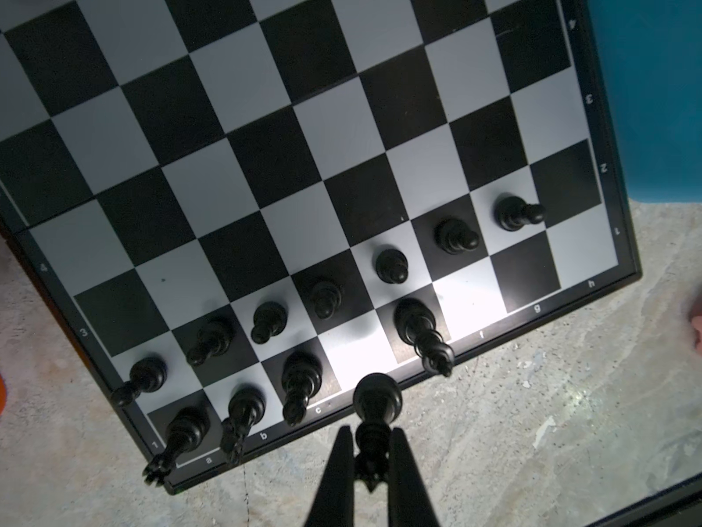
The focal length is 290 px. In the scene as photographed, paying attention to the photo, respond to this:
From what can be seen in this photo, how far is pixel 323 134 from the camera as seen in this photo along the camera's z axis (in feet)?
0.444

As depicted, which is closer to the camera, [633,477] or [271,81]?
[271,81]

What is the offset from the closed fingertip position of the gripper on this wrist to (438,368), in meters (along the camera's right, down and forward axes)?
(0.028, -0.017, 0.013)

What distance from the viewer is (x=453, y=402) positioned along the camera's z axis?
0.580 feet

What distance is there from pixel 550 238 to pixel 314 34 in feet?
0.468

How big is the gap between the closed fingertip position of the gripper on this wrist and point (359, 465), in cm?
1.0

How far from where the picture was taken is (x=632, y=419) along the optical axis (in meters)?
0.184

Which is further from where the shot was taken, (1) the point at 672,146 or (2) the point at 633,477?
(2) the point at 633,477

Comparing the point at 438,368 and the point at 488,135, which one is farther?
the point at 488,135

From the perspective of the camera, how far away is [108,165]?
13.5 centimetres

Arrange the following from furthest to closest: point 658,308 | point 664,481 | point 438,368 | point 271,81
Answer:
point 664,481 > point 658,308 > point 271,81 > point 438,368

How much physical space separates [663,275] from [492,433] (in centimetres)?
13.8

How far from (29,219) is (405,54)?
17.8 centimetres

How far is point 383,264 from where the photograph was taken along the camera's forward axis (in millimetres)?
140

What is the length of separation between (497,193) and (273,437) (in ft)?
0.538

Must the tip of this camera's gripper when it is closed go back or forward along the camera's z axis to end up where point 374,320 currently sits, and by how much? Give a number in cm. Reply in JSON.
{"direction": "forward", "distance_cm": 5.6}

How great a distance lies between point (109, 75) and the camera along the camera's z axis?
0.130 metres

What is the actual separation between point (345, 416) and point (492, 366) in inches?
3.63

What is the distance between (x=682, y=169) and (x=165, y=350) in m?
0.253

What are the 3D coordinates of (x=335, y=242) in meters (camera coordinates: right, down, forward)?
(-0.007, -0.009, 0.143)

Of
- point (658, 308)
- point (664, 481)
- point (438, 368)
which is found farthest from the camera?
point (664, 481)

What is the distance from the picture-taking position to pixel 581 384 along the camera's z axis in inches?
7.01

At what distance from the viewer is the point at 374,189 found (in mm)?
140

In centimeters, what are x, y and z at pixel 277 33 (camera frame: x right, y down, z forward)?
(-3.0, -9.0, 12.9)

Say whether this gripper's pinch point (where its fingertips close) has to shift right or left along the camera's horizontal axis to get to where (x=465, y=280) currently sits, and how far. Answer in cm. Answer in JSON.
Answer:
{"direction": "right", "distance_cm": 5.4}

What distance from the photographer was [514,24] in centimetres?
13.1

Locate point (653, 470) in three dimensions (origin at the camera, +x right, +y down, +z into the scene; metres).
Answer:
(0.211, 0.134, 0.191)
